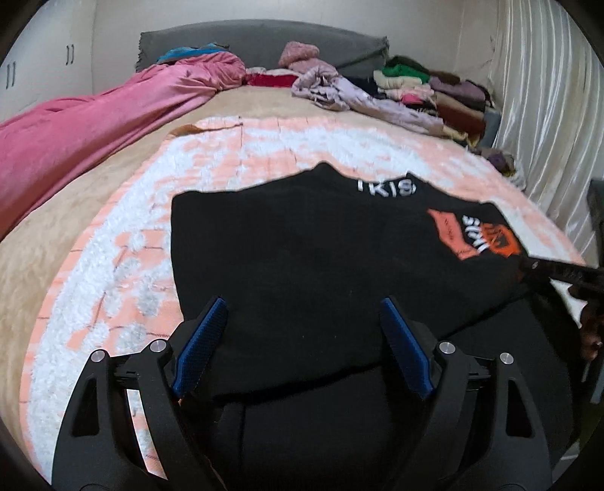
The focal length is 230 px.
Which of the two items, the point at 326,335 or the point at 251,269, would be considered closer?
the point at 326,335

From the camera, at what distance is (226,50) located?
1254 millimetres

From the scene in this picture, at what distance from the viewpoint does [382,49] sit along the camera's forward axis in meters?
1.420

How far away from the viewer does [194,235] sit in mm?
150

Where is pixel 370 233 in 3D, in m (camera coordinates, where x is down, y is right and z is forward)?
(-0.005, 0.051, 0.170)

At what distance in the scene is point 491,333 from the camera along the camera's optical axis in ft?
0.400

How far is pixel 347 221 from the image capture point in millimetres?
172

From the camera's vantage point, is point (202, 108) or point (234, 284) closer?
point (234, 284)

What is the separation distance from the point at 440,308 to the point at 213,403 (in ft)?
0.463

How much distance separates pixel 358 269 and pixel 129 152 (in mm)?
462

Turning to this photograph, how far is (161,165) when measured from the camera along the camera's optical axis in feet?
0.882

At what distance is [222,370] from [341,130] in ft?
1.624

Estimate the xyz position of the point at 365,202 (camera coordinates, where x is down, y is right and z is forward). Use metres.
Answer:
(-0.035, 0.058, 0.204)

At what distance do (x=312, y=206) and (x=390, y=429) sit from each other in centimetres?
15.5

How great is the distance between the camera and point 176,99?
0.525 m

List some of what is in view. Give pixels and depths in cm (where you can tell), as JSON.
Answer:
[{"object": "pink quilt", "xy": [94, 125]}, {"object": "black sweater", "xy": [302, 257], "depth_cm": 13.8}, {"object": "white curtain", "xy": [547, 113]}]

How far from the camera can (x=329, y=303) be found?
4.66 inches

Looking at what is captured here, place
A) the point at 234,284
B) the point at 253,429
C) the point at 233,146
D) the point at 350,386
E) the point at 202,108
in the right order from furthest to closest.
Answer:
1. the point at 202,108
2. the point at 233,146
3. the point at 234,284
4. the point at 350,386
5. the point at 253,429
